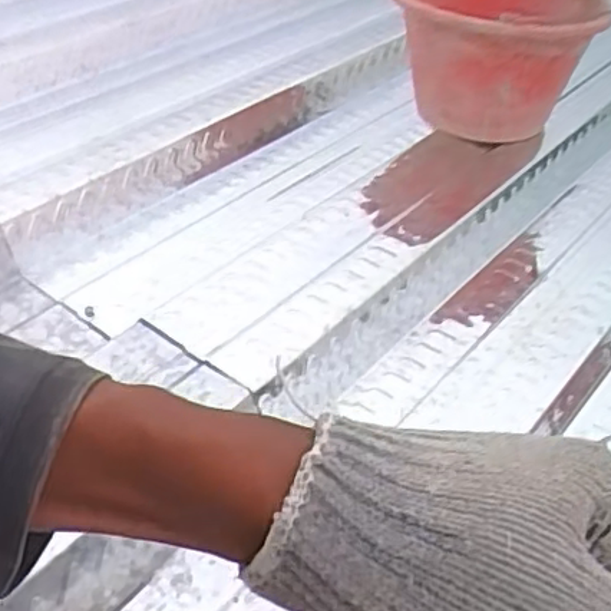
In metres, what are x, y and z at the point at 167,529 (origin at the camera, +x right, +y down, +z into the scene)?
(-0.041, 0.066, 0.236)

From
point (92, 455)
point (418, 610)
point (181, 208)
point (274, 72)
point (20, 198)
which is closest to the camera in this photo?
point (418, 610)

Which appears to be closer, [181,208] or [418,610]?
[418,610]

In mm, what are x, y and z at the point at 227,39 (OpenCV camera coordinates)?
(-118, -401, 1200)

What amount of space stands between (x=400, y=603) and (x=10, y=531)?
12.3 cm

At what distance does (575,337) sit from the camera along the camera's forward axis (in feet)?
2.540

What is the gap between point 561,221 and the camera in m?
0.925

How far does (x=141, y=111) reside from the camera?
3.186ft

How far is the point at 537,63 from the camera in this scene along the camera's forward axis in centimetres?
86.5

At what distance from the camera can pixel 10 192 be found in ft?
2.561

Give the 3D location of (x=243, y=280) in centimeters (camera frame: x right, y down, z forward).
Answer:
(-5.6, -2.3, 71.8)

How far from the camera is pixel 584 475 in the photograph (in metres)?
0.228

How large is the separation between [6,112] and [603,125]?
2.592 feet

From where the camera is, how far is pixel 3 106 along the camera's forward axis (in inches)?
40.20

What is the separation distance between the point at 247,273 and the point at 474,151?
0.361 meters

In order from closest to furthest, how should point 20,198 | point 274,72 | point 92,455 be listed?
1. point 92,455
2. point 20,198
3. point 274,72

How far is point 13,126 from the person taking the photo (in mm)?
981

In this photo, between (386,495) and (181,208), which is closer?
(386,495)

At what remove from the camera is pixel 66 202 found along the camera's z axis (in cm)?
79.3

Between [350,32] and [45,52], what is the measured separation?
43.5 cm

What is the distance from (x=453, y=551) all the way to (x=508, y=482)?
2.5 cm

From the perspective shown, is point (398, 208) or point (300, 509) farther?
point (398, 208)

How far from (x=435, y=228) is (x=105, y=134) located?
1.255ft
